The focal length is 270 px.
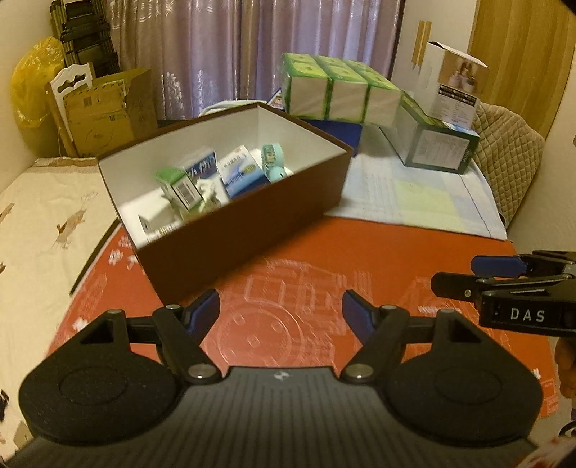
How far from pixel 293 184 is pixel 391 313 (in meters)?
0.268

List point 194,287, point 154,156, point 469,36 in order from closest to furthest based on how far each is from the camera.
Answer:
point 194,287 → point 154,156 → point 469,36

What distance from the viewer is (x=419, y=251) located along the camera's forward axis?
16.31 inches

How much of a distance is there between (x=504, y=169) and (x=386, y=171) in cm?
57.7

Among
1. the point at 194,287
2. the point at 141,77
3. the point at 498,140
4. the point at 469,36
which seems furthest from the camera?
the point at 141,77

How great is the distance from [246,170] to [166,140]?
159mm

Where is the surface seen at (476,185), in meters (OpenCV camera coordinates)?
(0.519, -0.117, 0.576)

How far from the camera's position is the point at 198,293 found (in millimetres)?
337

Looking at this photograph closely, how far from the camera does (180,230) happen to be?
255 mm

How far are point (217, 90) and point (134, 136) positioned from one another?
736 millimetres

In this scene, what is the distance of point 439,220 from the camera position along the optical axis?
46.7 cm

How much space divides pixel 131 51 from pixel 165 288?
6.141 feet

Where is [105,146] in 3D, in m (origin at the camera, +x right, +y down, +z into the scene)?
(-0.846, -0.395, 1.043)

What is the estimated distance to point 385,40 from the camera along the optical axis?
1.165 meters

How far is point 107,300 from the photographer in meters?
0.305

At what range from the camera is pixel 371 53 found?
1.269 meters

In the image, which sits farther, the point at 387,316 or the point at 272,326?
the point at 272,326

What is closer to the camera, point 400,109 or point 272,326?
point 272,326

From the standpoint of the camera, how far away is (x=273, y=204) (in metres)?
0.339

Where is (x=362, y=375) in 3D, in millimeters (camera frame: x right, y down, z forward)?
(20, 36, 57)

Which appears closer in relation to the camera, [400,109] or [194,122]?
[194,122]

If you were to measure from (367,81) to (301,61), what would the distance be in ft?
0.587

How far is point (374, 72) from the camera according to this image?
0.564 metres
